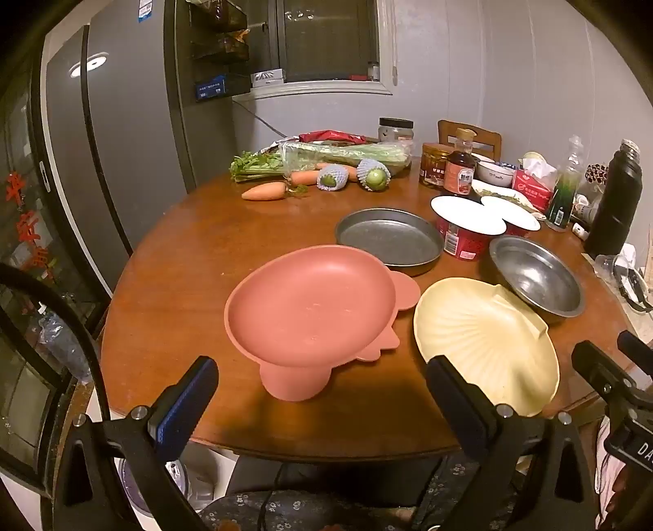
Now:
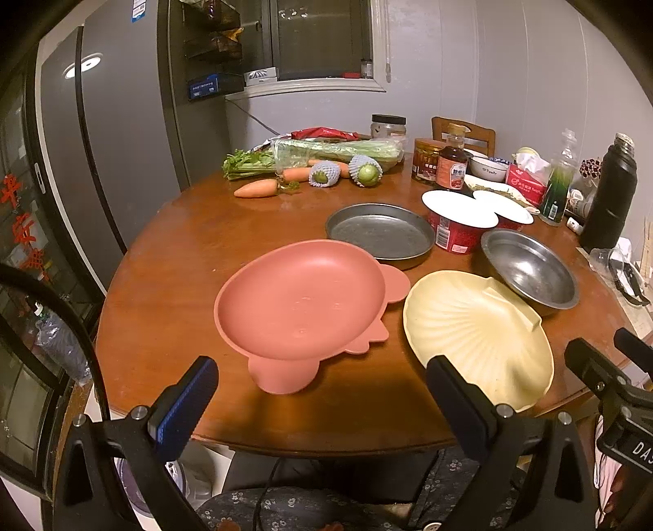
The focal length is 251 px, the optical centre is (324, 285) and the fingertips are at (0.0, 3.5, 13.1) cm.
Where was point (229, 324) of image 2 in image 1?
[240, 330]
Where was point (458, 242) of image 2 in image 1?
[466, 249]
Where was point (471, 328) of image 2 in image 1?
[479, 336]
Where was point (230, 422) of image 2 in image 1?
[235, 427]
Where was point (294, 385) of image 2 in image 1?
[306, 392]
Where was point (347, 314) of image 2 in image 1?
[358, 321]
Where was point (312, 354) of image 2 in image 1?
[323, 361]
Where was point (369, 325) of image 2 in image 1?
[380, 332]
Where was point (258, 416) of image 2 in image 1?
[263, 421]
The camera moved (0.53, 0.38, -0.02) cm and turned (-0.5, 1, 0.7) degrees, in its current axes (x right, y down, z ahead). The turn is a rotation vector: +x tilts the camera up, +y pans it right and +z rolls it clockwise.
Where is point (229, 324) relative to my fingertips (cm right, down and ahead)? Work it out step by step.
Match in image 1: (240, 330)
Lens distortion: small
With the camera's turn undone = (240, 330) rotated by (0.5, -1, -0.7) degrees = (236, 329)
Disparity in x = 236 - 229 = 7 px, too small to triangulate
Depth by eye: about 19.4 cm
Right of the camera: about -7.8 cm
Down from the camera: about 3.2 cm
From the fingertips = (right, down, depth) - fingertips = (-7.8, 3.2, 19.4) - (0.0, 3.5, 13.1) = (-7.8, -0.3, 6.3) cm
Between the fingers? no
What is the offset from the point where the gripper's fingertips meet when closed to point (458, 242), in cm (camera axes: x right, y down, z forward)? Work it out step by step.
Match in image 1: (466, 249)
Lens distortion: too large to triangulate
Depth by eye: about 28.0 cm
Right of the camera: about 16.9 cm
Down from the camera: about -5.4 cm
From the fingertips = (right, down, depth) - fingertips = (16.9, -5.4, 28.0) - (0.0, 3.5, 13.1) = (16.9, -8.9, 14.9) cm
Between the fingers? no
